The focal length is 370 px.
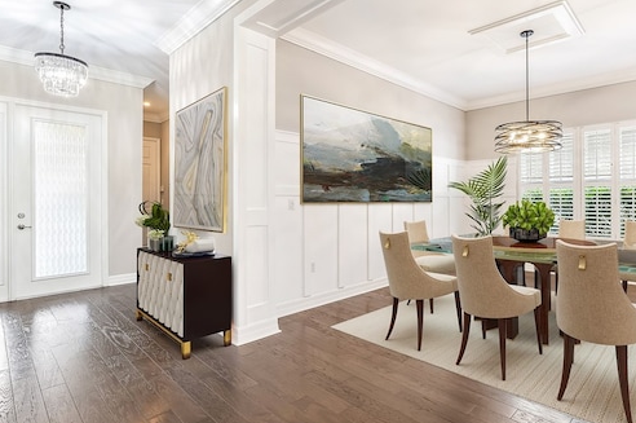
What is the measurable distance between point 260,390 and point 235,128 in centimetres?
202

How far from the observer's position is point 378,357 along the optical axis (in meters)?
2.80

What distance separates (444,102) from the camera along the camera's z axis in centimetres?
607

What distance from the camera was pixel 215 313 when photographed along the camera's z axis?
3078mm

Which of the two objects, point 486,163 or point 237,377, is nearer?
point 237,377

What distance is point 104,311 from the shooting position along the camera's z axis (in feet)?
13.8

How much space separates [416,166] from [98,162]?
4506mm

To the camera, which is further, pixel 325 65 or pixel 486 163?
pixel 486 163

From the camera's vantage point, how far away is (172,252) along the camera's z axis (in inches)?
131

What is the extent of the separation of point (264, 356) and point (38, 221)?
379 cm

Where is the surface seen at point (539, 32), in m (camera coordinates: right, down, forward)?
(2.34, -1.88, 3.61)

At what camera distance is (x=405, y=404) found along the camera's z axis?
2.15m

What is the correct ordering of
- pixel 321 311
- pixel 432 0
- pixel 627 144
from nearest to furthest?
pixel 432 0 → pixel 321 311 → pixel 627 144

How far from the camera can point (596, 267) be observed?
1919 mm

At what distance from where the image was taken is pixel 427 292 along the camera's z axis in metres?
2.94

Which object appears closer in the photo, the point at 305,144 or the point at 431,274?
the point at 431,274

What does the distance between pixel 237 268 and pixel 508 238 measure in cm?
259

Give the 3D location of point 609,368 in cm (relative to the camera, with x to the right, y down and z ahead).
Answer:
(209, 112, 249)

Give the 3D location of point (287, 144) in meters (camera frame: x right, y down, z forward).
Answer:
(-0.32, -0.74, 4.00)

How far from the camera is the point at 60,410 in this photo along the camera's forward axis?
2.25 meters

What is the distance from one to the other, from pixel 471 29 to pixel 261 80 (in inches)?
90.2

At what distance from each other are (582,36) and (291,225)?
384cm

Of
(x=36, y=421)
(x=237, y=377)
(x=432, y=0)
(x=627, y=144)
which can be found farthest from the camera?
(x=627, y=144)
